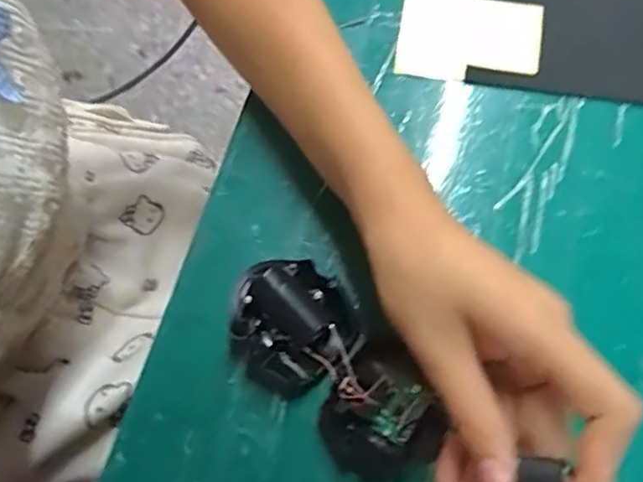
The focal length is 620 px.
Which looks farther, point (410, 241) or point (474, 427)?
point (410, 241)

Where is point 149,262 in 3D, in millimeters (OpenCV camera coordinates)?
(-126, 16, 472)

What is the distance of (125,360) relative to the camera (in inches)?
17.31

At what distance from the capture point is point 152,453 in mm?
293

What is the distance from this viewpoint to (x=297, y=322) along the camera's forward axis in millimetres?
293

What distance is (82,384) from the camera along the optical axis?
0.414 meters

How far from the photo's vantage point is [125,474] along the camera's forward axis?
0.291 m

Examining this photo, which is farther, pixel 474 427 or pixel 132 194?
pixel 132 194

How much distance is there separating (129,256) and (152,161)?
3.24 inches

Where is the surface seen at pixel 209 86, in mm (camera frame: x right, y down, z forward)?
(-209, -289, 1190)

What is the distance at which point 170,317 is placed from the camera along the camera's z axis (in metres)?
0.315

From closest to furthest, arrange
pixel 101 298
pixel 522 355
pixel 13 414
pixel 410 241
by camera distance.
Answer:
pixel 522 355 < pixel 410 241 < pixel 13 414 < pixel 101 298

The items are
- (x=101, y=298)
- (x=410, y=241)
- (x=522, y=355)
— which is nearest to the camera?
(x=522, y=355)

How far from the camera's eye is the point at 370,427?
27.8cm

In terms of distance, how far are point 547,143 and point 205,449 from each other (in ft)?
0.768

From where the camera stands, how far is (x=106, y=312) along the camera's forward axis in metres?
0.464

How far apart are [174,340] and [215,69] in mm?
960

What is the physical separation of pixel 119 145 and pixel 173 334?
0.806 feet

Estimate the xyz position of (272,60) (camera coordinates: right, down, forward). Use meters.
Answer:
(-0.024, -0.089, 0.311)

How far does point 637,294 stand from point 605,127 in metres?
0.094

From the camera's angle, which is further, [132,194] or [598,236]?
[132,194]

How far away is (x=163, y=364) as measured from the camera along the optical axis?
308 mm

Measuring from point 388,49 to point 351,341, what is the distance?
0.564ft
